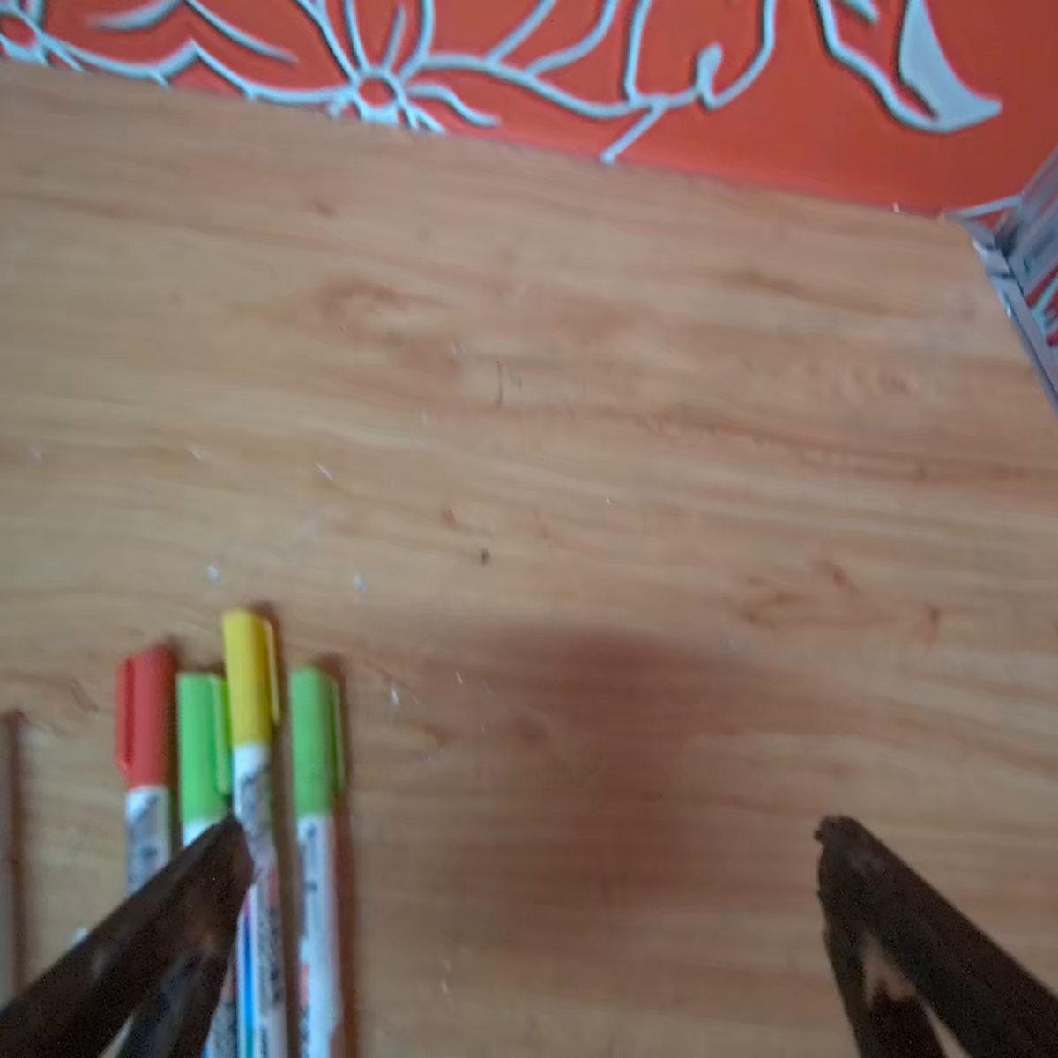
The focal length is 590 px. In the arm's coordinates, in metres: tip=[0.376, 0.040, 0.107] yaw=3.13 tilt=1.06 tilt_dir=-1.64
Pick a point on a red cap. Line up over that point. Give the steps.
Red cap: at (148, 670)
Where the gripper would land: (496, 889)
Offset right in the image ≈ -0.110 m
Offset up in the image ≈ 0.055 m
Image right, in the arm's axes = (cos(yaw), sin(yaw)) = (cos(3.13), sin(3.13)) = (-1.000, 0.012)
Image up, in the arm's axes = (-sin(yaw), cos(yaw)) = (-0.012, -1.000)
Move = offset right × image right + offset up × image up = -0.110 × (-1.000, 0.012) + 0.055 × (-0.012, -1.000) = (0.109, -0.056) m
Goal = tip + move = (0.376, 0.040) + (0.109, -0.056) = (0.485, -0.016) m
Length of the move = √(0.109² + (-0.056)²) = 0.123 m
Lined up to begin with (within 0.02 m)? 0.123 ≥ 0.02, so no
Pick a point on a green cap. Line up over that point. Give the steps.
Green cap: at (318, 733)
Where the gripper would land: (496, 889)
Offset right in the image ≈ -0.055 m
Offset up in the image ≈ 0.037 m
Image right, in the arm's axes = (cos(yaw), sin(yaw)) = (cos(3.13), sin(3.13)) = (-1.000, 0.012)
Image up, in the arm's axes = (-sin(yaw), cos(yaw)) = (-0.012, -1.000)
Move = offset right × image right + offset up × image up = -0.055 × (-1.000, 0.012) + 0.037 × (-0.012, -1.000) = (0.055, -0.038) m
Goal = tip + move = (0.376, 0.040) + (0.055, -0.038) = (0.431, 0.002) m
Length of the move = √(0.055² + (-0.038)²) = 0.067 m
Lined up to begin with (within 0.02 m)? 0.067 ≥ 0.02, so no
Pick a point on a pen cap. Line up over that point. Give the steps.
Pen cap: at (248, 648)
Where the gripper would land: (496, 889)
Offset right in the image ≈ -0.081 m
Offset up in the image ≈ 0.062 m
Image right, in the arm's axes = (cos(yaw), sin(yaw)) = (cos(3.13), sin(3.13)) = (-1.000, 0.012)
Image up, in the arm's axes = (-sin(yaw), cos(yaw)) = (-0.012, -1.000)
Move = offset right × image right + offset up × image up = -0.081 × (-1.000, 0.012) + 0.062 × (-0.012, -1.000) = (0.080, -0.063) m
Goal = tip + move = (0.376, 0.040) + (0.080, -0.063) = (0.456, -0.023) m
Length of the move = √(0.080² + (-0.063)²) = 0.102 m
Lined up to begin with (within 0.02 m)? 0.102 ≥ 0.02, so no
